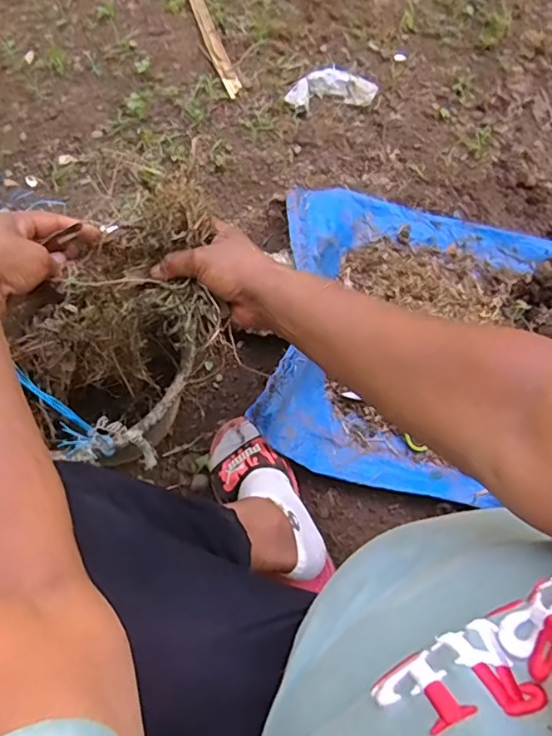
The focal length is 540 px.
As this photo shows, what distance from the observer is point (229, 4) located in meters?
1.17

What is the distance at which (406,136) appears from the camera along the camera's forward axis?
3.336 feet

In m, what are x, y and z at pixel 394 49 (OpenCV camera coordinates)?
(0.245, -0.659, 1.126)

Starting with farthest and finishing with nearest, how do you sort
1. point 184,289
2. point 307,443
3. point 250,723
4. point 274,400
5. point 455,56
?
point 455,56 → point 307,443 → point 274,400 → point 184,289 → point 250,723

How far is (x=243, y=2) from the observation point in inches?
46.30

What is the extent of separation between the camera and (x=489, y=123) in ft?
3.38

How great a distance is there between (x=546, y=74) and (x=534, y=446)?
3.615ft

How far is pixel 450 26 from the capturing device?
1173mm

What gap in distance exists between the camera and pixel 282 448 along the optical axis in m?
0.70

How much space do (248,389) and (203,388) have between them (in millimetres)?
66

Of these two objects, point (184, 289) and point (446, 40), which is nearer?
point (184, 289)

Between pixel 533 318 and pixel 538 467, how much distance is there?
0.63 meters

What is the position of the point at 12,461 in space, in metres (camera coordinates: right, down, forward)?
(-0.133, 0.047, 0.275)

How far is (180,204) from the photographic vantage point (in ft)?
3.02

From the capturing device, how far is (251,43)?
3.648 feet

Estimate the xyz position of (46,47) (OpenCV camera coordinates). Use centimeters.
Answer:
(-46.5, -65.1, 110.6)

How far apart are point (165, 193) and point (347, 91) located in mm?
415

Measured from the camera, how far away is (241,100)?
1021mm

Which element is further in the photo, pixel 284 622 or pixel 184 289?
pixel 184 289

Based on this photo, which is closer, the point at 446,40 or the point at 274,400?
the point at 274,400

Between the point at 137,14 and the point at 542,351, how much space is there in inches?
48.07

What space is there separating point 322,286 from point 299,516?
331mm

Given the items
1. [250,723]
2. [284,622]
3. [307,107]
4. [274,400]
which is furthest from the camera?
[307,107]
